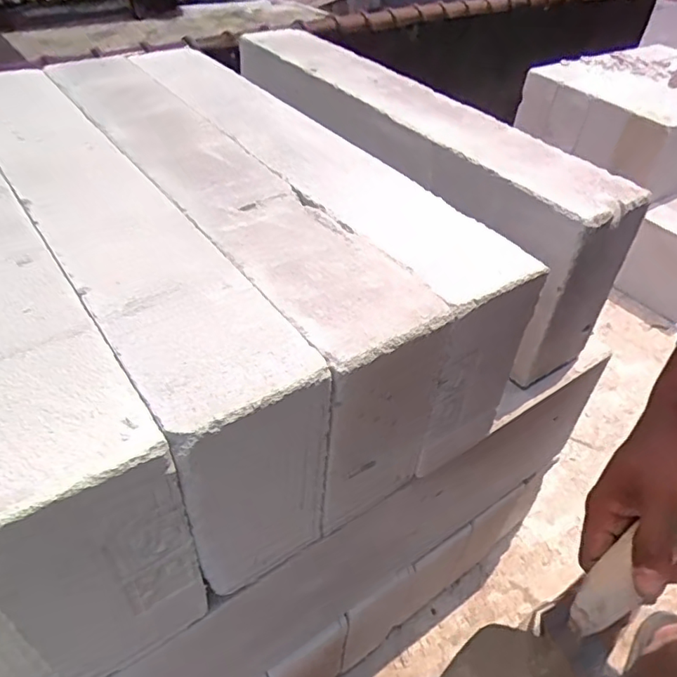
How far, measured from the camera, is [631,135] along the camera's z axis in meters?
1.310

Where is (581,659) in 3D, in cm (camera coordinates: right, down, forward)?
(31.4, 41.6, 73.1)

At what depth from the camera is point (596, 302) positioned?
0.574m

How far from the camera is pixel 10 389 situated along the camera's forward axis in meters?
0.300

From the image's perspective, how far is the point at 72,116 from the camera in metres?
0.573

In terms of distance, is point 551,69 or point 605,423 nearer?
point 605,423

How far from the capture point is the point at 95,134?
0.541 meters

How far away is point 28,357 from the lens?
1.043ft

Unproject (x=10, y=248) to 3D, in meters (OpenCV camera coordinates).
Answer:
(-0.227, -0.063, 0.391)

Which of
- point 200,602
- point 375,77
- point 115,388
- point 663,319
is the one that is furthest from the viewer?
point 663,319

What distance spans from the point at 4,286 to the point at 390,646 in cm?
68.8

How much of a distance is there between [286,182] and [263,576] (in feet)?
1.066

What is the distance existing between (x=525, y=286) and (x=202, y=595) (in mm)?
317

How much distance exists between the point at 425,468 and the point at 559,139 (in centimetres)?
120.3

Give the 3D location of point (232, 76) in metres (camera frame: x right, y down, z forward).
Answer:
(-0.129, -0.318, 0.685)

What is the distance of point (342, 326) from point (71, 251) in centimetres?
20.0

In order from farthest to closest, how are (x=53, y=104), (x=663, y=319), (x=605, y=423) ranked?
(x=663, y=319)
(x=605, y=423)
(x=53, y=104)

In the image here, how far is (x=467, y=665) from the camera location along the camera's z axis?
392 millimetres

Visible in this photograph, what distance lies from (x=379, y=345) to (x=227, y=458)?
110 millimetres

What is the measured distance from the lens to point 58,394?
29.9 cm

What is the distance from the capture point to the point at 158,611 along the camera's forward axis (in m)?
0.366

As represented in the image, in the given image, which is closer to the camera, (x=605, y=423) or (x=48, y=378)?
(x=48, y=378)

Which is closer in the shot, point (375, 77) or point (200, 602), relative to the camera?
point (200, 602)
